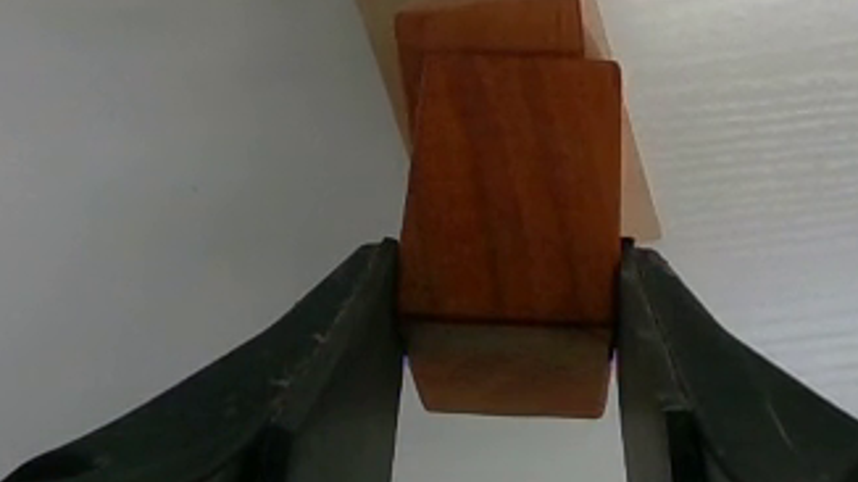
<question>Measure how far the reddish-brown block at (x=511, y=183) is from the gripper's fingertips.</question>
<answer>Roughly 1.4 cm.</answer>
